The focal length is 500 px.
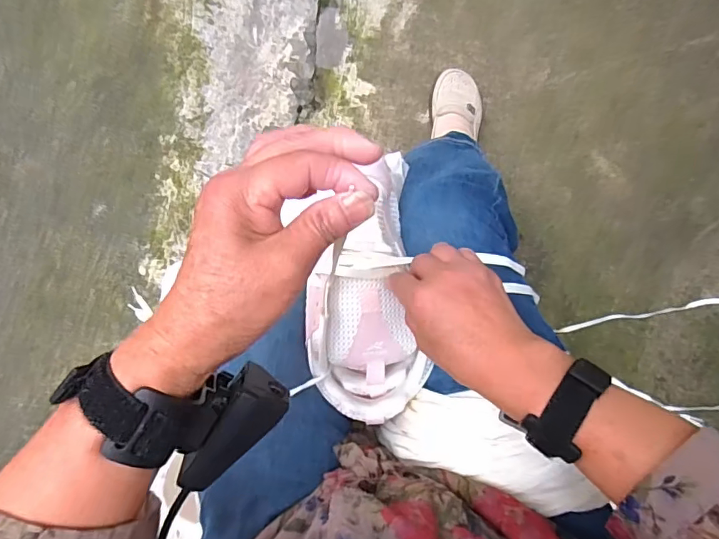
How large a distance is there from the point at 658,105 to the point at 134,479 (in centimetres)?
97.4

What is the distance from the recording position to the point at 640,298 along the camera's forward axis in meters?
0.864

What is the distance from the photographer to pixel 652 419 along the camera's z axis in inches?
10.72

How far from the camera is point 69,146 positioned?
3.098 ft

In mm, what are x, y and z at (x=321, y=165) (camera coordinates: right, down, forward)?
(-17, -47, 228)

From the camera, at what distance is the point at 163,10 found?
0.941 metres

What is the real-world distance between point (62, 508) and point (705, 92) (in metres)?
1.093

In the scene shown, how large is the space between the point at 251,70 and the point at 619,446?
2.825ft

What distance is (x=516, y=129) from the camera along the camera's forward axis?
0.891 m

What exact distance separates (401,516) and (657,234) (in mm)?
768

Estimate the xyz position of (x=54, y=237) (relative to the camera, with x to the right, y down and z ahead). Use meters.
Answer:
(-0.561, -0.059, 0.920)

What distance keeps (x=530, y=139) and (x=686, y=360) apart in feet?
1.523

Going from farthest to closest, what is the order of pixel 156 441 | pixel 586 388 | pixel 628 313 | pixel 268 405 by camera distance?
pixel 628 313 → pixel 586 388 → pixel 268 405 → pixel 156 441

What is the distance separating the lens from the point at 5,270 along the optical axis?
0.907m

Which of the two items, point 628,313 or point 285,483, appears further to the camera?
point 628,313

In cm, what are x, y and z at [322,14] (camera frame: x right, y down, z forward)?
(-6.7, -46.8, 91.6)

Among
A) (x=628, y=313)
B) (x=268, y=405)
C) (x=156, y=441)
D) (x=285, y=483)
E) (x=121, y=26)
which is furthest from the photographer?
(x=121, y=26)

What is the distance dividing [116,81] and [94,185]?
0.202m

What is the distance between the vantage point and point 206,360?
0.224m

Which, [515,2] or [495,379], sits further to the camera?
[515,2]

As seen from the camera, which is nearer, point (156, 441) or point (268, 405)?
point (156, 441)

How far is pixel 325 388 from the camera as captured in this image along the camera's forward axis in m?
0.433

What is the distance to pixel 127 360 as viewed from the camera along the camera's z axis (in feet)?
0.716
